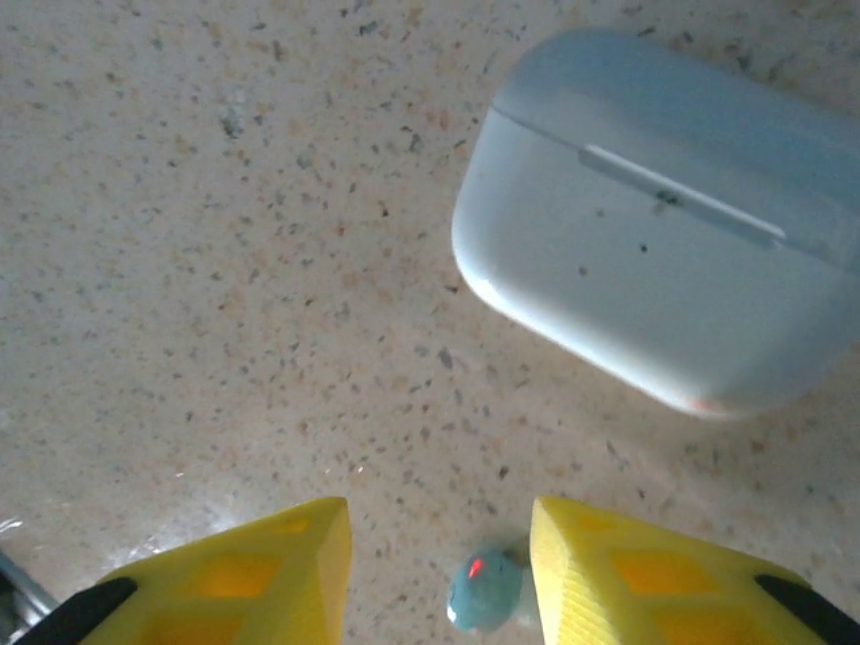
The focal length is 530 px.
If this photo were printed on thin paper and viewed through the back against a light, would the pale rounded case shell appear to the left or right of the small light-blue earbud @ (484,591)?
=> Left.
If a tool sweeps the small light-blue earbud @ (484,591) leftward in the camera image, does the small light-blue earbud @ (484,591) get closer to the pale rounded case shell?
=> No.
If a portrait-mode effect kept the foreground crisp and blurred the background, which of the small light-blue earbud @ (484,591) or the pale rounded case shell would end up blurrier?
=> The small light-blue earbud.
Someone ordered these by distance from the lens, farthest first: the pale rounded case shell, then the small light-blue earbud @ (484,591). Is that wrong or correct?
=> Wrong.
